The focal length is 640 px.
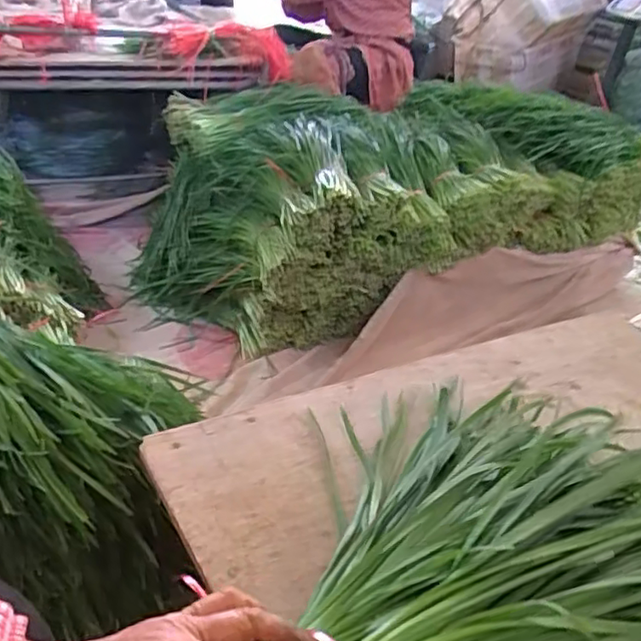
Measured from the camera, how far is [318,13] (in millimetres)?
2223

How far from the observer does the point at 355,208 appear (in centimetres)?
123.0

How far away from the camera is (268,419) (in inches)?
24.30

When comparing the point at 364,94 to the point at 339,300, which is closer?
the point at 339,300

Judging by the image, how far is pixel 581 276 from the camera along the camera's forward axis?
5.464 feet

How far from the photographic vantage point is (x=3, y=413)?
0.628 m

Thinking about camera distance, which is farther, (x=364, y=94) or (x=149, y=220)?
(x=364, y=94)

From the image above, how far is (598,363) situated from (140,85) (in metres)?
1.412

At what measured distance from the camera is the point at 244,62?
1.776 m

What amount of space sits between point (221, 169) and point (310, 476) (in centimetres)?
99.5

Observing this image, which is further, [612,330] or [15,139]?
[15,139]

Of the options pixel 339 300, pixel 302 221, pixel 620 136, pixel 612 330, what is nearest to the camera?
pixel 612 330

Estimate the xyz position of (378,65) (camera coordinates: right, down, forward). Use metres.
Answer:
(0.183, -0.819, 2.114)

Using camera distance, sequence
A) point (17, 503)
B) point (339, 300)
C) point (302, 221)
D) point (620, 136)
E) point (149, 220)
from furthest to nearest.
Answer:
point (149, 220)
point (620, 136)
point (339, 300)
point (302, 221)
point (17, 503)

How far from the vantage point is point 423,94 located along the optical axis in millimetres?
1850

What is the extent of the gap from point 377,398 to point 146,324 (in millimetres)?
872

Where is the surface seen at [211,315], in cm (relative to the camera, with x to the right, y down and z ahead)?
(-24.4, -1.1, 141.1)

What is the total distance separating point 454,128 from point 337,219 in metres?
0.530

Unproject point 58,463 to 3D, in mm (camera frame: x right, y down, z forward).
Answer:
(-286, 156, 670)

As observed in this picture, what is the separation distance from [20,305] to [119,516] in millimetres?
514

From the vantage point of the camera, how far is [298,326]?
1.372 m

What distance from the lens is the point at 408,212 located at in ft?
4.203

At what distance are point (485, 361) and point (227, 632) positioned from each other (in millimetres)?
498
